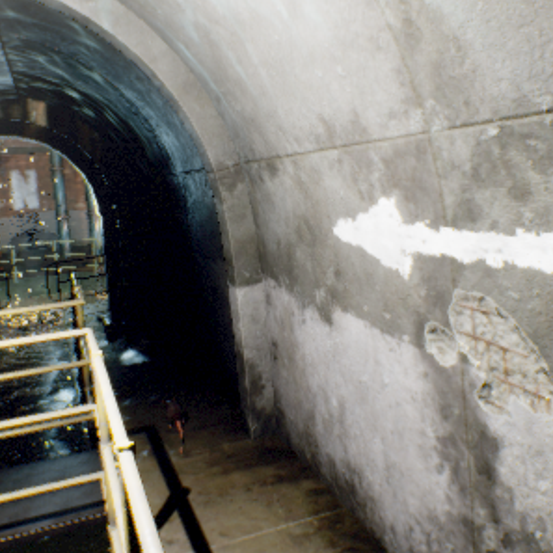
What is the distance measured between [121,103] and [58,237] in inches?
753

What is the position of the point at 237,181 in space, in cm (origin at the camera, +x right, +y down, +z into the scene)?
(-31, -77, 466)

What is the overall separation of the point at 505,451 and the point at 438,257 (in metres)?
0.79

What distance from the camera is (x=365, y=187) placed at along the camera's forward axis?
2.94 m

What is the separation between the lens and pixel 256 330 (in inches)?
192

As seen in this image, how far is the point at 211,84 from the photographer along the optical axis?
4.25 metres

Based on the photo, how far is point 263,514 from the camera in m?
3.90

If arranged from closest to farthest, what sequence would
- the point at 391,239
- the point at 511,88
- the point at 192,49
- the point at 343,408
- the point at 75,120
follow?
1. the point at 511,88
2. the point at 391,239
3. the point at 343,408
4. the point at 192,49
5. the point at 75,120

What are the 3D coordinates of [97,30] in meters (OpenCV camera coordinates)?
(-1.33, -1.85, 4.30)

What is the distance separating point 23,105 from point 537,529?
10.4 metres

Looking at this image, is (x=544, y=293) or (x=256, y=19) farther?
(x=256, y=19)

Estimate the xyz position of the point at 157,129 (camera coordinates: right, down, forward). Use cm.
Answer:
(-136, -171, 668)

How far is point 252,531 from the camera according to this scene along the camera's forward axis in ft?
12.2

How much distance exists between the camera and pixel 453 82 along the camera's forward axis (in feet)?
6.79

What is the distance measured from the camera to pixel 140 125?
7284 millimetres

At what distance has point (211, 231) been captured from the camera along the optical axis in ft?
20.1

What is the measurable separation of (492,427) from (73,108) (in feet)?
30.2

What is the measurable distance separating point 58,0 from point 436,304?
11.0 feet

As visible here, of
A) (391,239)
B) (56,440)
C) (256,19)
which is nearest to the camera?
(391,239)

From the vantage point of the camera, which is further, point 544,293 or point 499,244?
point 499,244

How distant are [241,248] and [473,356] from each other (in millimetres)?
2600

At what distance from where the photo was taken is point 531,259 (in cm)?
203

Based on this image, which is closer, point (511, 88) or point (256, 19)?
point (511, 88)
